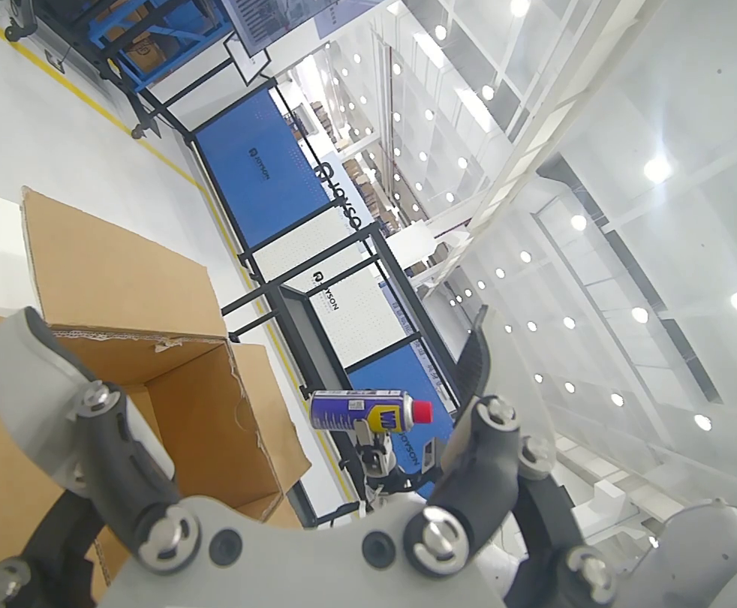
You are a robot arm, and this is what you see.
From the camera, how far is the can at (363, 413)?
57.8 cm.
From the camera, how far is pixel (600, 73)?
426.9 cm.
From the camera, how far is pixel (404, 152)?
599.6 cm.
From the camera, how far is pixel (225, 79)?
309.8 cm.
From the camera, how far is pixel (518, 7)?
405.2 cm.
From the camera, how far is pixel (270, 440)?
50.8 cm.
